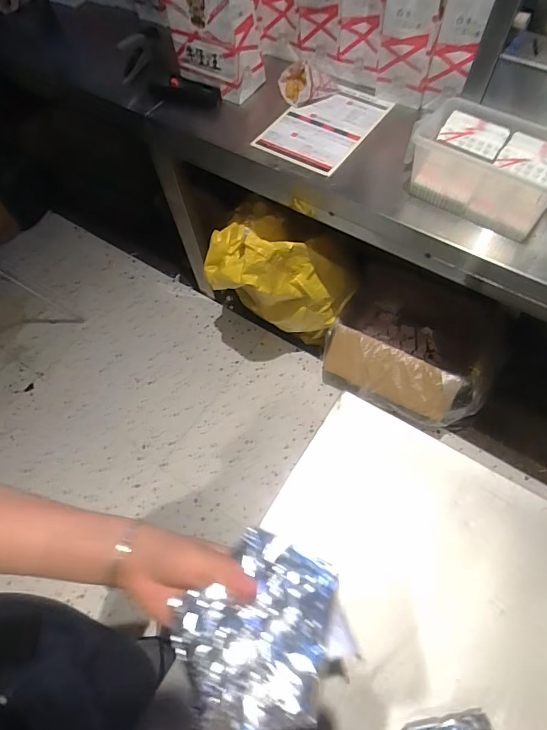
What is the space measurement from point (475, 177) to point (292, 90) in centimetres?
55.9

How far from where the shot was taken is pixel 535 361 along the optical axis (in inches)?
52.12

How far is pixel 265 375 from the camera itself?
1.564 m

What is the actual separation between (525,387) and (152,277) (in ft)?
4.774

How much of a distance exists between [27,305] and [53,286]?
14.9 centimetres

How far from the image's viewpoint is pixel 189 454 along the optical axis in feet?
4.798

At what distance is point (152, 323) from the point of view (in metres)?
1.724

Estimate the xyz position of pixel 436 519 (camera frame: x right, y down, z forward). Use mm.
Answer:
(201, 190, 535)

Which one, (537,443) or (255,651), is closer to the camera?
(255,651)

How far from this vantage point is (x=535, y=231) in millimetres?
810

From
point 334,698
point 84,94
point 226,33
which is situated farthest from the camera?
point 84,94

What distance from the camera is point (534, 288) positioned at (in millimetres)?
781

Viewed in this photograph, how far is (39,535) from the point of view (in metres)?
0.351

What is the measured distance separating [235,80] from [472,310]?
991mm

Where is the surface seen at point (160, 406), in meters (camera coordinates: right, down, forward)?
(-0.397, 0.144, 1.543)

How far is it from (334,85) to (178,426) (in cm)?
112.0

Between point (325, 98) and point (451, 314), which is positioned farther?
point (451, 314)

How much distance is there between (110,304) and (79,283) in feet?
0.676

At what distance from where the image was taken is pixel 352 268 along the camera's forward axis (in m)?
1.481

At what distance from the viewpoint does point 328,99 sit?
1076 millimetres

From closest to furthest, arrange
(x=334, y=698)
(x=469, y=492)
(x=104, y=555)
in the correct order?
1. (x=104, y=555)
2. (x=334, y=698)
3. (x=469, y=492)

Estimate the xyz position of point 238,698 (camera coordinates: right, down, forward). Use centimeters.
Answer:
(-2.1, 20.9, 27.8)

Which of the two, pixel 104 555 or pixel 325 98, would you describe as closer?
pixel 104 555
